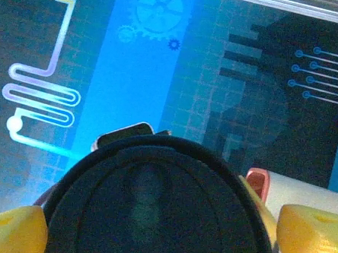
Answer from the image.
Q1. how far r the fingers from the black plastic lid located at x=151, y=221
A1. about 0.2 in

